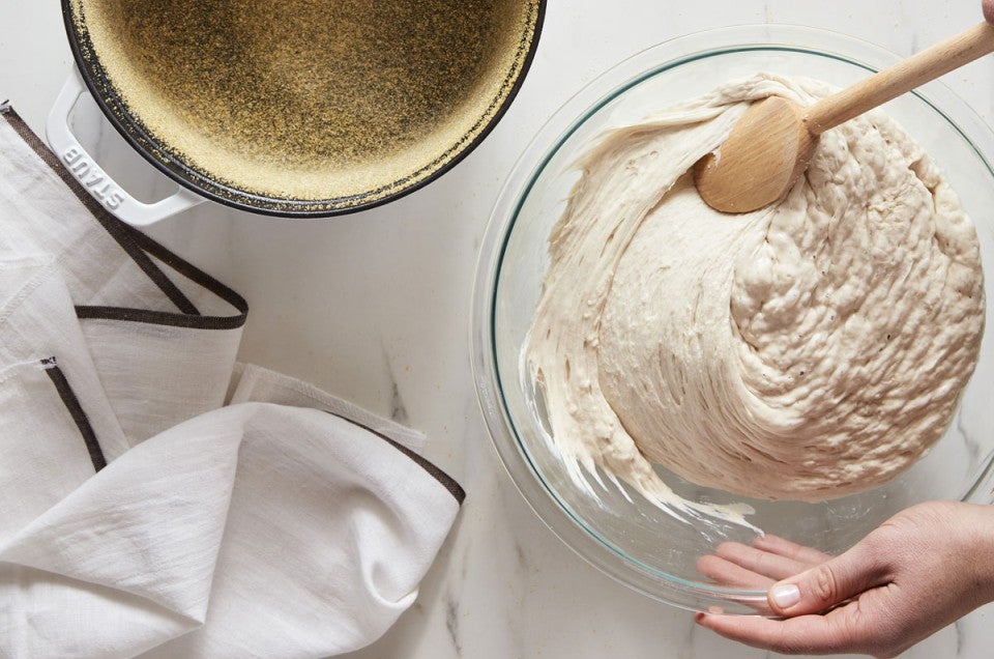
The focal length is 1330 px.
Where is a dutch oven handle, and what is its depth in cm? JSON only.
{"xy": [97, 174], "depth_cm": 68.8}
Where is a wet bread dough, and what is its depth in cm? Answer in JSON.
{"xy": [758, 311], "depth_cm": 68.8}
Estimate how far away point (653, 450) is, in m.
0.75
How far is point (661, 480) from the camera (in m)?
0.77
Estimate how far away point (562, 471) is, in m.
0.77
